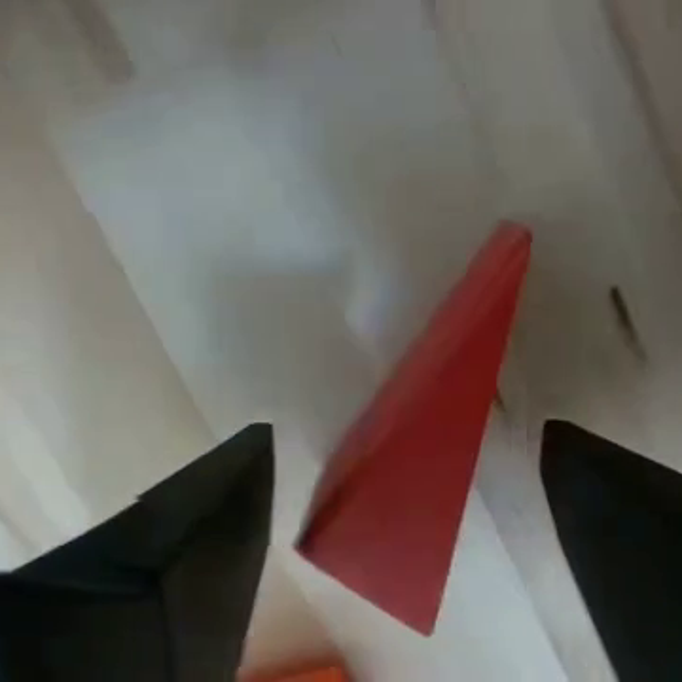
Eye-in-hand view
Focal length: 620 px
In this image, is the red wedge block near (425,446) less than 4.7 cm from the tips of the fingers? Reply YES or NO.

YES

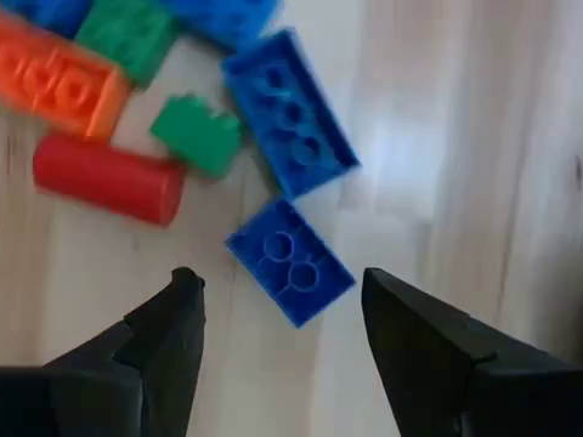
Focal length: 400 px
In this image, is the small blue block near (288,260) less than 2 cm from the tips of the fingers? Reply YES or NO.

NO

